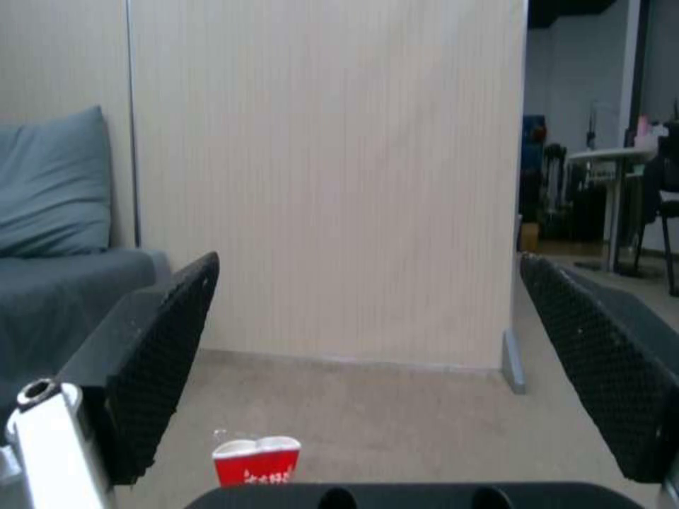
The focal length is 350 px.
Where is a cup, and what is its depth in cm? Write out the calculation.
Position in the image: (256, 460)
Opposite edges: (214, 463), (298, 457)
Size in the image = sqrt((298 - 214)^2 + (463 - 457)^2) = 84 px
Real size ≈ 14.0 cm
Distance = focal length * real size / size in the image = 350 * 14.0 / 84 = 58.3 cm
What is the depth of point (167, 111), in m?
1.189
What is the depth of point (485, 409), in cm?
97.7
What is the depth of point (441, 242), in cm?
115.7
